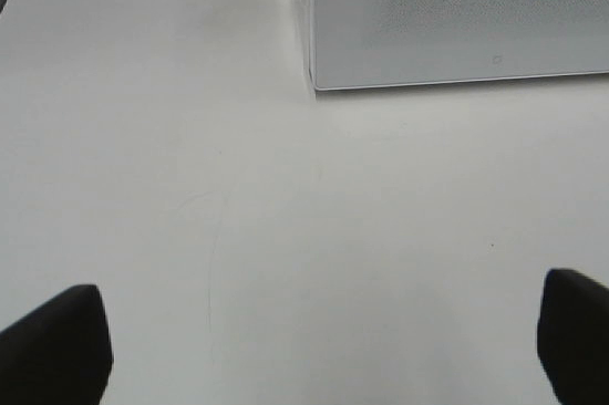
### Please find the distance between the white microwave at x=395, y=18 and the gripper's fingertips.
400 mm.

